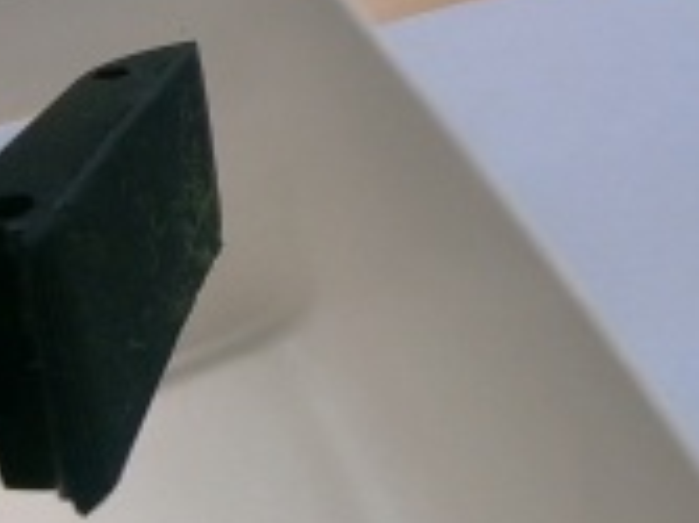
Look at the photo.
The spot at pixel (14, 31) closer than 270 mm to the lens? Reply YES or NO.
YES
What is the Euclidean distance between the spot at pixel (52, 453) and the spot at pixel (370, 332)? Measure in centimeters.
~20.0 cm
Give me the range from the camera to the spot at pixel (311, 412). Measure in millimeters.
~300 mm
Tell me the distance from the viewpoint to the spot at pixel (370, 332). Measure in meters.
~0.281 m
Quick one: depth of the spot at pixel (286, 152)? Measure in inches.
~10.2 in
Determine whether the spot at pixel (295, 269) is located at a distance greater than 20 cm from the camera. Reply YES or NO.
YES
